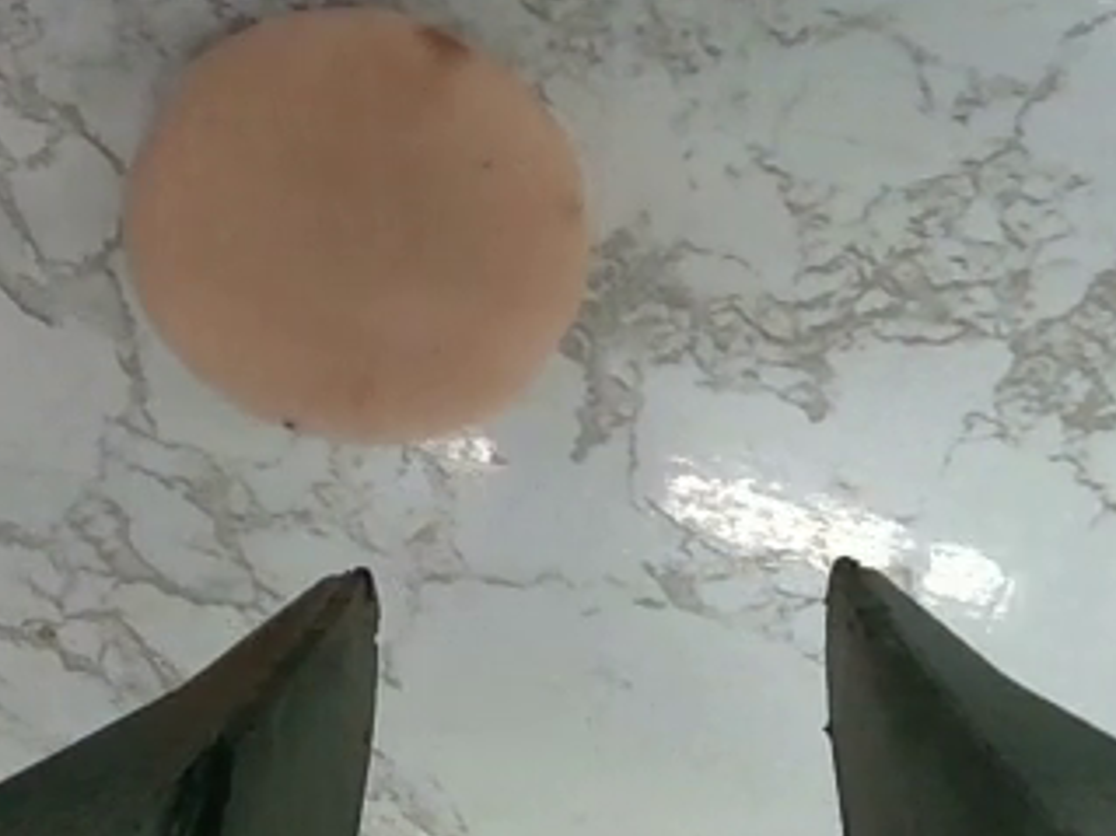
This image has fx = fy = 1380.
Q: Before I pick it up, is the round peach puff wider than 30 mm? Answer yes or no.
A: Yes
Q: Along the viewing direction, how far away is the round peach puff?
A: About 174 mm
